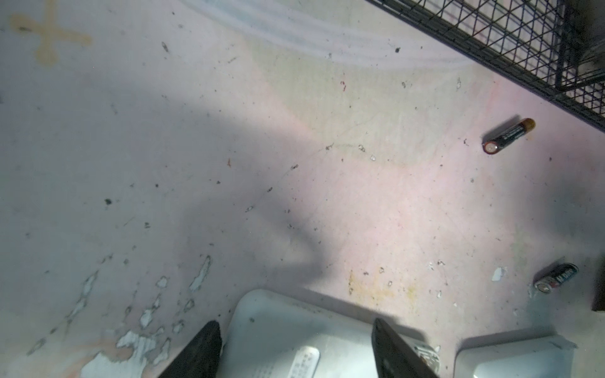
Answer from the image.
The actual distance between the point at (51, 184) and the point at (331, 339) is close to 13.7 centimetres.
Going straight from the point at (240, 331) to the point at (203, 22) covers 13.4 centimetres.
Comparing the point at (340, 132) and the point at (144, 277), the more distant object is the point at (340, 132).
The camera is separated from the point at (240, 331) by 9.8 centimetres.
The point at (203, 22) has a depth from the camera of 9.8 centimetres.
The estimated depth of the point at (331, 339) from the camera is 10.7 centimetres.
